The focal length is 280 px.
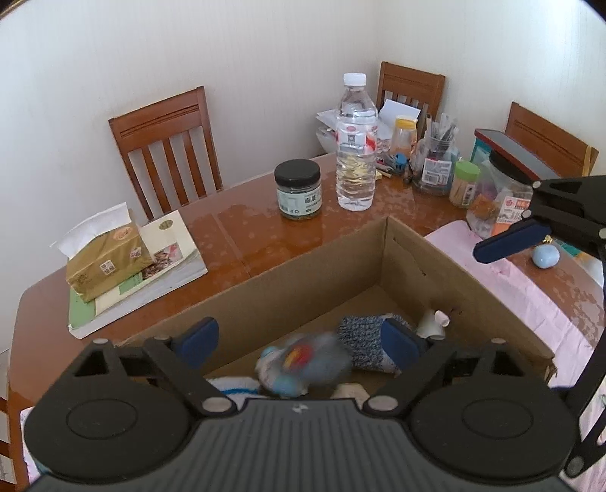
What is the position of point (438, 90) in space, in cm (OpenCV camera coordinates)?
(59.5, -70.2, 95.2)

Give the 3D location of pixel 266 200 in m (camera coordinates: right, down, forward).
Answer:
(-0.061, -0.099, 0.503)

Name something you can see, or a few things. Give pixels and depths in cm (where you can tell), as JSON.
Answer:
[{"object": "dark-lidded jar", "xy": [298, 189], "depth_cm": 40.7}, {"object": "tissue pack", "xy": [106, 261], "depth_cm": 31.6}, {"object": "water bottle", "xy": [356, 151]}, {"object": "open cardboard box", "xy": [303, 273], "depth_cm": 25.2}, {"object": "pen cup", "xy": [435, 163], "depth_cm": 43.3}]

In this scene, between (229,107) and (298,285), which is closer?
(298,285)

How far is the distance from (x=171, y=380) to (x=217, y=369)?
0.231m

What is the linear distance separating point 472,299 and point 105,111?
1.177 m

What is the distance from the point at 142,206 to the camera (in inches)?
39.49

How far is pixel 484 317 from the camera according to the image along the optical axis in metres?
0.205

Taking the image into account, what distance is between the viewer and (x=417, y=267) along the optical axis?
26.4cm

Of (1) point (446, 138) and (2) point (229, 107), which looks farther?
(2) point (229, 107)

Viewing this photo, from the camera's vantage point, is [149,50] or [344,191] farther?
[149,50]

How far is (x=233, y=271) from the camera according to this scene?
1.260 ft

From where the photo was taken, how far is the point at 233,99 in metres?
0.999

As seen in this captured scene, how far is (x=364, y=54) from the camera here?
1117mm

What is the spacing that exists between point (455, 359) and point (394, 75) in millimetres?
1432

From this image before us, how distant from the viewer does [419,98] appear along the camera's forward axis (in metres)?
1.054

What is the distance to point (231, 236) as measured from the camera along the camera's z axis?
0.438 meters

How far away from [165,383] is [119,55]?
1128mm
